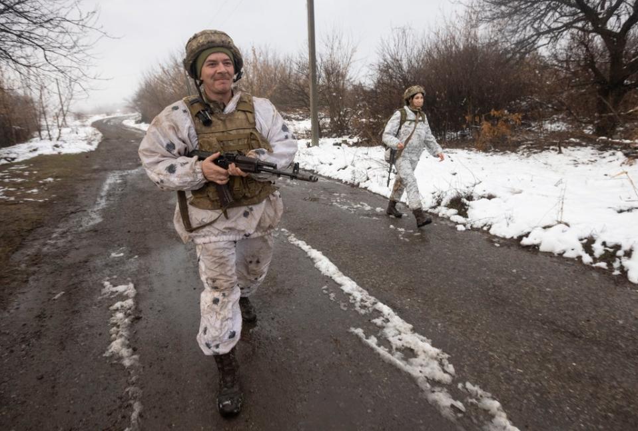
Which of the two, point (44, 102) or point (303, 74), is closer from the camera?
point (303, 74)

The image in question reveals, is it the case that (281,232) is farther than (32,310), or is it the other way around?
(281,232)

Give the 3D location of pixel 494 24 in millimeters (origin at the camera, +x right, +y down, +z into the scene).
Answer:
(5614, -6115, 10077)

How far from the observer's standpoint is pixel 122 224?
5399mm

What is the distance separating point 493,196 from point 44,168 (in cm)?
1395

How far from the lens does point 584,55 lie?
8298 mm

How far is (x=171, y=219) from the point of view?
18.2ft

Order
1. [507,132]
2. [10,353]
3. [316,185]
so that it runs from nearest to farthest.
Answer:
1. [10,353]
2. [316,185]
3. [507,132]

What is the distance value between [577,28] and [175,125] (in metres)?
11.0

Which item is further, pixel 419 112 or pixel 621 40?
pixel 621 40

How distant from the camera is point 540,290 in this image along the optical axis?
3145 millimetres

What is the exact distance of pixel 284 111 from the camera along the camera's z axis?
18.9 meters

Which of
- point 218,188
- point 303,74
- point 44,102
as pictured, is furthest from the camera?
point 44,102

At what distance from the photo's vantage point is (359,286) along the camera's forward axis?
10.7 feet

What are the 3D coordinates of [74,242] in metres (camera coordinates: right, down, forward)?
(-3.63, 0.39, 4.69)

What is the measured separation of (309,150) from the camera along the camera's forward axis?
12.2m

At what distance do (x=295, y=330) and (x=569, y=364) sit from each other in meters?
2.01

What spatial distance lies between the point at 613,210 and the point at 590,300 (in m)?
2.32

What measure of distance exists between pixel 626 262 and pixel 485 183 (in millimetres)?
3032

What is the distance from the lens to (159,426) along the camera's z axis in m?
1.84

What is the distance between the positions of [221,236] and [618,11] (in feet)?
37.9

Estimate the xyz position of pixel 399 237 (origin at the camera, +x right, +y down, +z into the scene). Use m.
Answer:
(1.16, 0.31, 4.51)

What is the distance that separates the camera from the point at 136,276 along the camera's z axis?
360 centimetres
